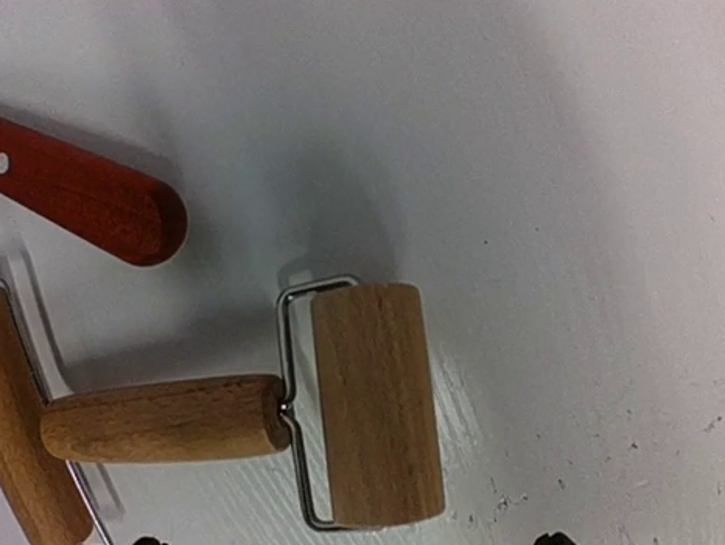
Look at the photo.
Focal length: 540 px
which way does the red handle need to move to get to the thick roller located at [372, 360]? left or right?
(A) left (B) right
(B) right
Is the gripper opening of 2 inches too narrow to fit around the thick roller?
(A) No (B) Yes
(A) No
With the thick roller as the reference, is the red handle down or up on screen?
(A) down (B) up
(B) up
